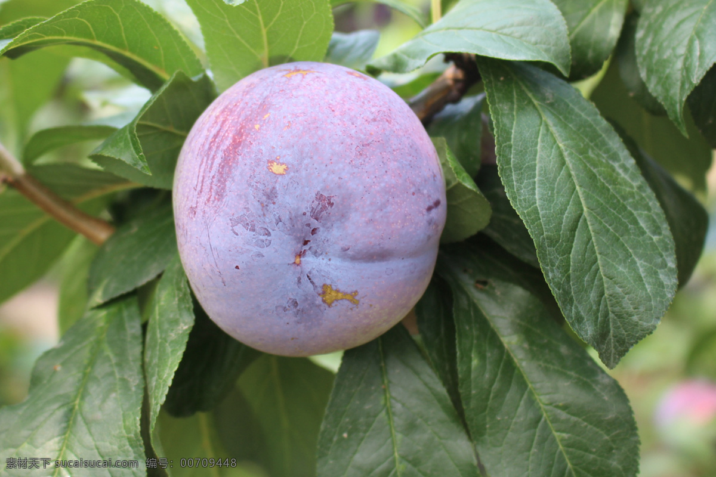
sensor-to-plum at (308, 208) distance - 0.14 m
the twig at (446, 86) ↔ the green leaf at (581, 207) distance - 0.05 m
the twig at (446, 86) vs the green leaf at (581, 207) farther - the twig
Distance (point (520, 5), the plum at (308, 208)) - 0.07 m
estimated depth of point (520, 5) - 0.16 m
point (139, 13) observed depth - 0.16 m
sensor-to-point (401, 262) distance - 0.15 m
